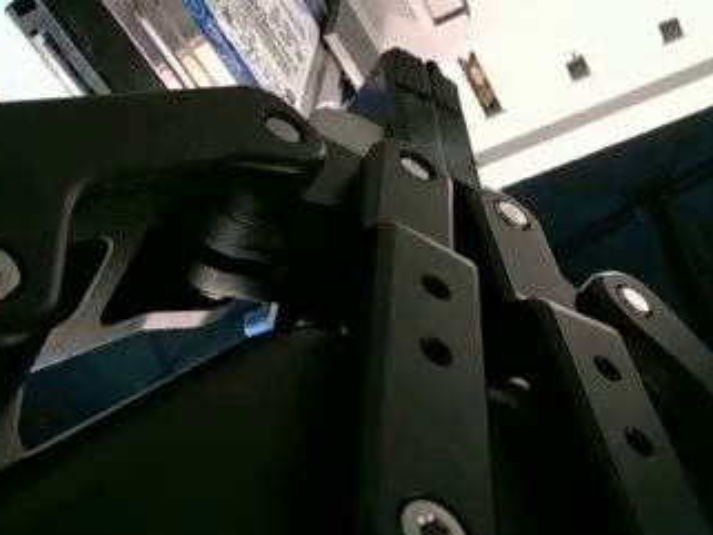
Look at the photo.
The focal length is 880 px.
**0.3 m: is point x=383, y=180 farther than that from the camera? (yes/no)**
No.

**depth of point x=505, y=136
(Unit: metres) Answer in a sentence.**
I'd say 0.390 m.

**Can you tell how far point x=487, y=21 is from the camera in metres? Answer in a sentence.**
It's about 0.345 m away.

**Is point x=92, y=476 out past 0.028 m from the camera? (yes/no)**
Yes.

